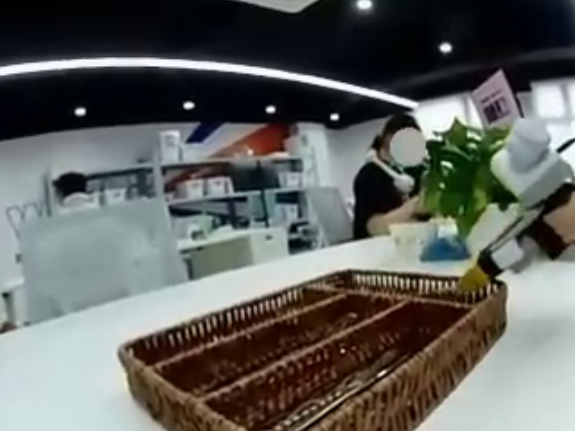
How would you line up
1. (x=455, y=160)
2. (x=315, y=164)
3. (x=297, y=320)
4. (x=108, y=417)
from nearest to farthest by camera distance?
(x=108, y=417), (x=297, y=320), (x=455, y=160), (x=315, y=164)

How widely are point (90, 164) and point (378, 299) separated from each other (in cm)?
529.1

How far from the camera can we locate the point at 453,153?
73.0 cm

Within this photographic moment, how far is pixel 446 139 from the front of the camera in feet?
2.520

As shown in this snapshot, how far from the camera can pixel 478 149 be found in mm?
707

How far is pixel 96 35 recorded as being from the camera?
9.449ft

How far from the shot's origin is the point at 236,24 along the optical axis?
3.283 m

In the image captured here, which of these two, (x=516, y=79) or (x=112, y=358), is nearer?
(x=112, y=358)

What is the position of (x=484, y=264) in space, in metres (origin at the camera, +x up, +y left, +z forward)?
(-0.046, -0.207, 0.361)

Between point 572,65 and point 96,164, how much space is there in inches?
249.91

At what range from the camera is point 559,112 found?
389.0 cm

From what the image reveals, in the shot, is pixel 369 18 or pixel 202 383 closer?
pixel 202 383

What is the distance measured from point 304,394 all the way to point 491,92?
2181 millimetres

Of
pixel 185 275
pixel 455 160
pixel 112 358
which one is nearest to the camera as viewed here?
pixel 112 358

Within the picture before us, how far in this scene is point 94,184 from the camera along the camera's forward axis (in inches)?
189.29

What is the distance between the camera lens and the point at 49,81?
3.591 m

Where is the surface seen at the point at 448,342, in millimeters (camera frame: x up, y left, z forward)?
(-92, -121, 257)

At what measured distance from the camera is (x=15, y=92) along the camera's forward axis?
3.470 metres

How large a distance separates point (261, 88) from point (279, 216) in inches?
86.94

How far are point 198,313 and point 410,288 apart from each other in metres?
0.359

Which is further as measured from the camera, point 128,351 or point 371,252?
point 371,252

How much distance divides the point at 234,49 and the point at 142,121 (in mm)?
2155

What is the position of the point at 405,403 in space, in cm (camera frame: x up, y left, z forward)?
(-11.9, -7.6, 21.4)
